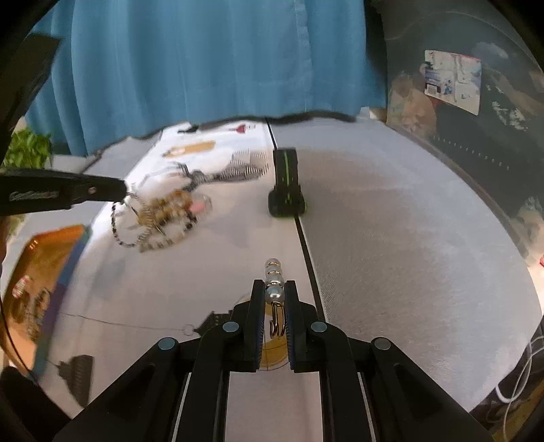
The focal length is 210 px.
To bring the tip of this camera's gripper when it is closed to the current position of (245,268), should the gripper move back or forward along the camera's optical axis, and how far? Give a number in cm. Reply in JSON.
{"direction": "forward", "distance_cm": 5.0}

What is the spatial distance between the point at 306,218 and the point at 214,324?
0.141 m

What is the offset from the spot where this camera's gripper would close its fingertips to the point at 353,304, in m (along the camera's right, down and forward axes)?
(0.062, 0.021, 0.018)

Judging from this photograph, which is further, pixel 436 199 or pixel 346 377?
pixel 436 199

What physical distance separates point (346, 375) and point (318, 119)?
1.956ft

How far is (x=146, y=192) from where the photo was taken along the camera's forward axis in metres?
0.289

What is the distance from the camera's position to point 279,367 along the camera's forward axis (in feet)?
0.387

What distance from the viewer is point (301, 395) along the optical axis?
0.102 m

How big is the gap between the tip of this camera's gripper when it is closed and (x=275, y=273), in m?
0.010

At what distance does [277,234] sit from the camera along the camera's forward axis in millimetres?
207

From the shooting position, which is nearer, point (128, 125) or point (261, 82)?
point (261, 82)

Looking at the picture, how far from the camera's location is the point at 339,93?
0.443 meters

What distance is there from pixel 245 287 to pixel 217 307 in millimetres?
28

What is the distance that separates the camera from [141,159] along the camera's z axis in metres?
0.406

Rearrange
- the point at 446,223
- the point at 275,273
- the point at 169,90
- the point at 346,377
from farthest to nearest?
the point at 169,90, the point at 446,223, the point at 275,273, the point at 346,377

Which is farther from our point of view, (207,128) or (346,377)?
(207,128)

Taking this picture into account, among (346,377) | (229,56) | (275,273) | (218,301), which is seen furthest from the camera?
(229,56)

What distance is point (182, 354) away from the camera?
65mm

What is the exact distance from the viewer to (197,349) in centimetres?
6.9

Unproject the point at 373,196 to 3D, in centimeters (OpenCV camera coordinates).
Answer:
(12.9, -4.2, 24.4)

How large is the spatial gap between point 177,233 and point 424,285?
10.02 inches

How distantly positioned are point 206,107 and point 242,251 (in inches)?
17.00

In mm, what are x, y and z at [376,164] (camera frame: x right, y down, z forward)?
(176, -112, 312)

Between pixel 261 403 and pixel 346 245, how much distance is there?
0.153m

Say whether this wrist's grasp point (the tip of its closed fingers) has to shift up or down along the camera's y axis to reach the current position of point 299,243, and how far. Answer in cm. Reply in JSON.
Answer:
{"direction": "up", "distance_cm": 2.3}

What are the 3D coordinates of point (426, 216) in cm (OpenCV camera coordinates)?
(19.2, -1.7, 21.1)

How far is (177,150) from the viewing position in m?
0.411
